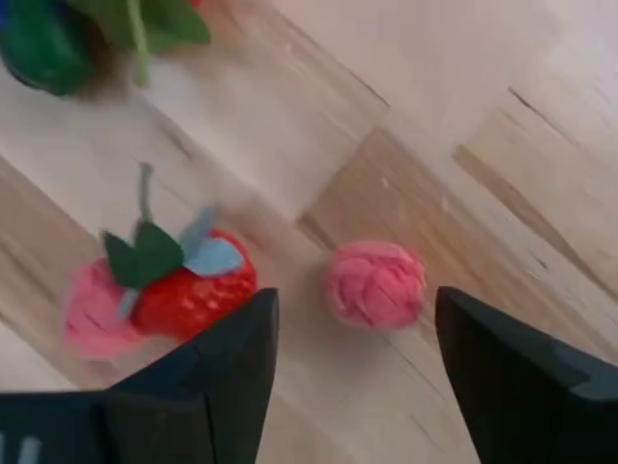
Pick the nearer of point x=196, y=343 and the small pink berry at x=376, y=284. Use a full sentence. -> Comparing how far point x=196, y=343 and the small pink berry at x=376, y=284 are from the camera, the nearer is point x=196, y=343.
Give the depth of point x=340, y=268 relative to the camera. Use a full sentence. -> In camera coordinates, point x=340, y=268 has a depth of 11.3 cm.
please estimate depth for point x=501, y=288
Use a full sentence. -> Measured from the camera, point x=501, y=288 is 11.9 cm away.
